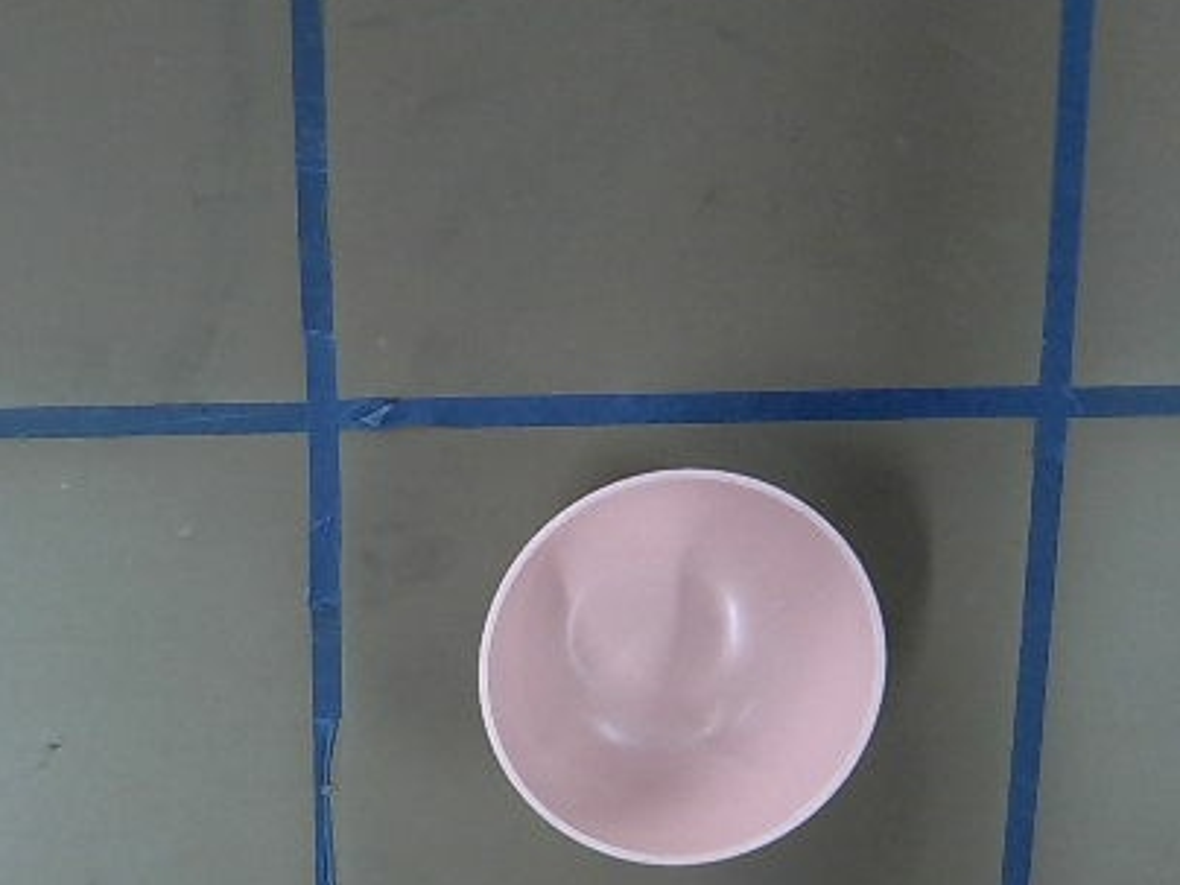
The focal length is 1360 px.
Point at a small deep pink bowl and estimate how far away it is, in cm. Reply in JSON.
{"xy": [682, 658], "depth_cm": 44.6}
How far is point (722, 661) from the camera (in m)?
0.444
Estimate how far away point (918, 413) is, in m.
0.435
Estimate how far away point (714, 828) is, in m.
0.416
